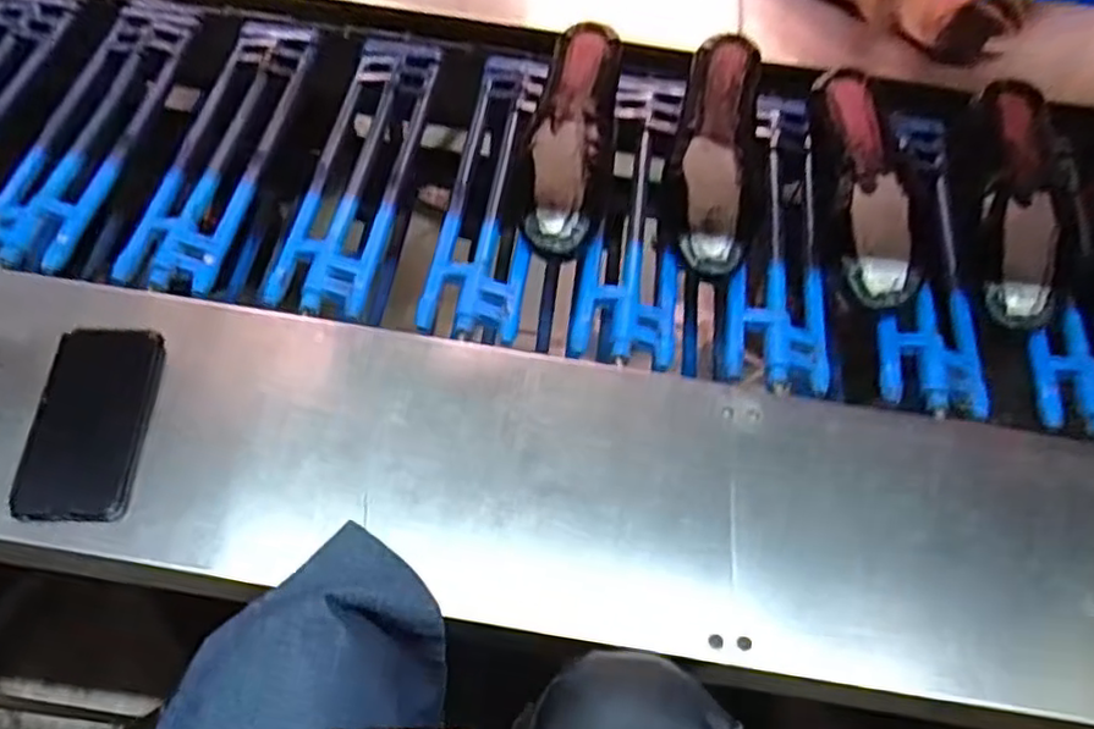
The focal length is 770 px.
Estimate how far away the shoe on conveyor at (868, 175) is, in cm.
75.6
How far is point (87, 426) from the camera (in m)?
0.577
